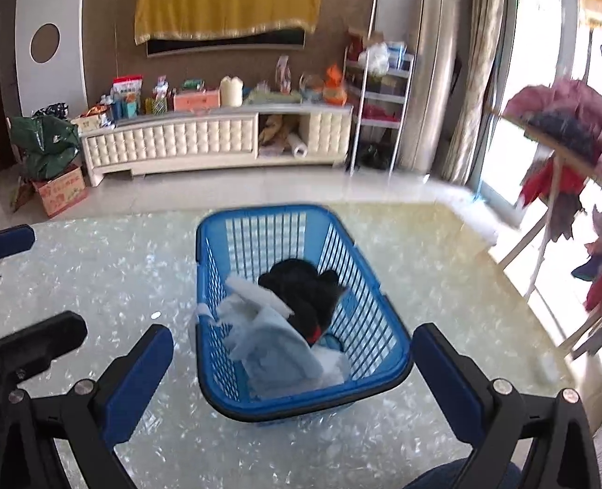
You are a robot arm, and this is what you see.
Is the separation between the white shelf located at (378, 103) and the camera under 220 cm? yes
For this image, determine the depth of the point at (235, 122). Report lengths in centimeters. 150.2 cm
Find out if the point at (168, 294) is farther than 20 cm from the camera yes
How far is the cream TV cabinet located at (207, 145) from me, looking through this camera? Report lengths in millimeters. 1552 mm
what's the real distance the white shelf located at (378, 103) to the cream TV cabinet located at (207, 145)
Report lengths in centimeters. 110.7 cm
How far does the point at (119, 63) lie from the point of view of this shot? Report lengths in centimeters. 132.3 cm
